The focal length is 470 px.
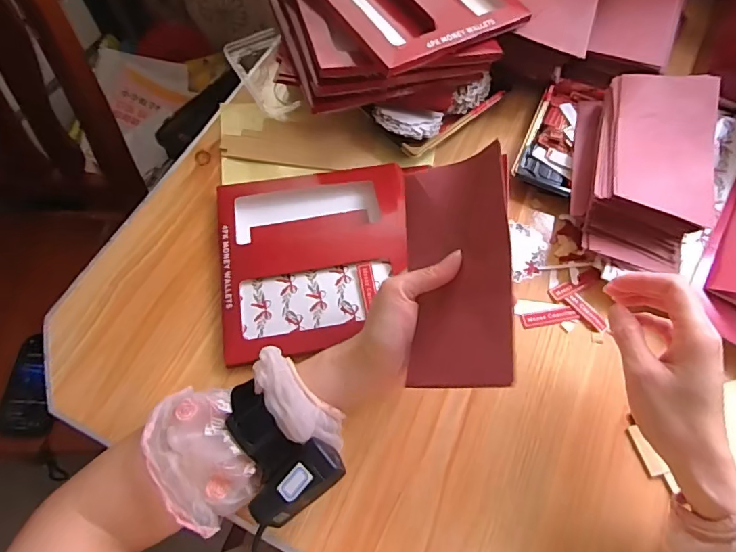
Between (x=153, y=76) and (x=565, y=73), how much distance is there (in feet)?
3.197

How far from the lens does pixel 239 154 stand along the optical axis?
1.781 feet

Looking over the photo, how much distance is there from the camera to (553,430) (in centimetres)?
41.4

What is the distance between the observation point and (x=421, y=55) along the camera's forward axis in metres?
0.452

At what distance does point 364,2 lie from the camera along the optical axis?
0.492 m

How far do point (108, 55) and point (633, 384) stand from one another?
4.238 feet

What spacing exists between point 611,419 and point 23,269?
964 millimetres

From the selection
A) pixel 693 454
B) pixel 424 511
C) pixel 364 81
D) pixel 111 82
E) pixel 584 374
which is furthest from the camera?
pixel 111 82

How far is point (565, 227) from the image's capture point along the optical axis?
50.1 centimetres

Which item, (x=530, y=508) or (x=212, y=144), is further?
(x=212, y=144)

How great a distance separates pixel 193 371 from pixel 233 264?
107 mm

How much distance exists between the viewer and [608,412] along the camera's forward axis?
1.378ft

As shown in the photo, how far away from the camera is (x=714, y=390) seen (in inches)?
12.22

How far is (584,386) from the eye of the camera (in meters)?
0.432

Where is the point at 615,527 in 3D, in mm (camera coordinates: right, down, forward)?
(198, 202, 381)

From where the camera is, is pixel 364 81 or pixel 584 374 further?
pixel 364 81

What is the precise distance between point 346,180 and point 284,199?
70 mm

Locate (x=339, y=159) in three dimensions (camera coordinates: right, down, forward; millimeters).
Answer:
(-34, -138, 556)

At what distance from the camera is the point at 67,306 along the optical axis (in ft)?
1.519

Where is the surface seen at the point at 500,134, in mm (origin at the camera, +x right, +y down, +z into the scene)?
(156, -166, 556)

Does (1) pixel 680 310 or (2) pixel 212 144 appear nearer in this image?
(1) pixel 680 310

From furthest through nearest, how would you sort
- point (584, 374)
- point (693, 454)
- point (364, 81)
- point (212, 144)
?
point (212, 144), point (364, 81), point (584, 374), point (693, 454)

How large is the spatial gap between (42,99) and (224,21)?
0.548 m
